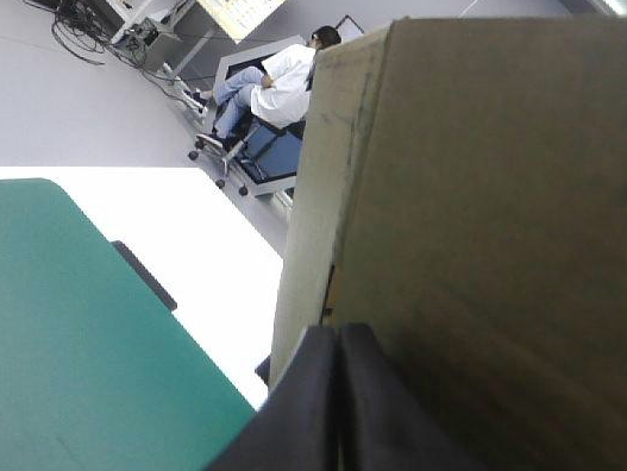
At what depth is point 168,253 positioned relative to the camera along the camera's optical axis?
145.8 cm

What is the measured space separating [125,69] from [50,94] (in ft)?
3.909

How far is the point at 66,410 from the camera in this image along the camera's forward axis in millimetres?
635

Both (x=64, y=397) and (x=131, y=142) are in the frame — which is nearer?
(x=64, y=397)

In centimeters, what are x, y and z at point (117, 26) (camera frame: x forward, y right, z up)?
(434.4, -143.8, 153.8)

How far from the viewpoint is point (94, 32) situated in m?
4.207

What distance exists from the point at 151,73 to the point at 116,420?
4.286 m

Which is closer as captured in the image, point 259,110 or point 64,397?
point 64,397

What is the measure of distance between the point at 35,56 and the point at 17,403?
3.179m

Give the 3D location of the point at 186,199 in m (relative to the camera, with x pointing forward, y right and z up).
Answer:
(1.785, -0.383, 0.110)

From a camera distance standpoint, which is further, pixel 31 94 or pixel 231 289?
pixel 31 94

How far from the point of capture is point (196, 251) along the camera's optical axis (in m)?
1.589

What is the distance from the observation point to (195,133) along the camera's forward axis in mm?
4412

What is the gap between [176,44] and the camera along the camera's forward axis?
15.201 ft

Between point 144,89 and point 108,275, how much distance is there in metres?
3.675

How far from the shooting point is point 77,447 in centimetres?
61.4

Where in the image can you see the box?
(526, 267)

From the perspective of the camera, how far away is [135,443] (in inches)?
26.59
